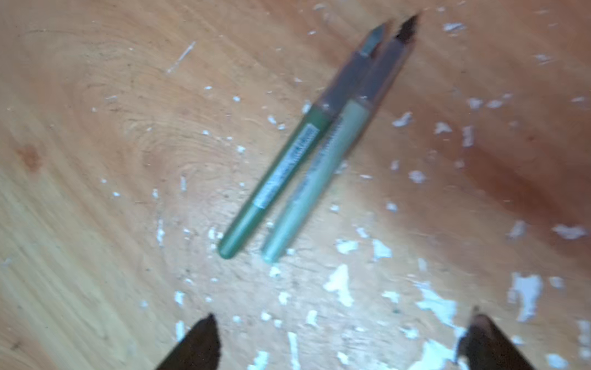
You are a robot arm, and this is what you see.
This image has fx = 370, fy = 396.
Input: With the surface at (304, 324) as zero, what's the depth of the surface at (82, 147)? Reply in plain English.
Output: About 1.3 inches further away.
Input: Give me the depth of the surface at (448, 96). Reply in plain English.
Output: Roughly 6.0 inches from the viewpoint.
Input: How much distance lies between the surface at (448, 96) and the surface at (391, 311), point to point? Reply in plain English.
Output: approx 3.7 inches
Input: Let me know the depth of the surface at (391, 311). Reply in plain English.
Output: Looks like 6.8 inches.
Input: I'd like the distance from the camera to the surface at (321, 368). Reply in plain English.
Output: The camera is 7.3 inches from the surface at (321, 368).
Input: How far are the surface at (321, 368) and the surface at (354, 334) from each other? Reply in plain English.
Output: Around 0.9 inches, point to point.
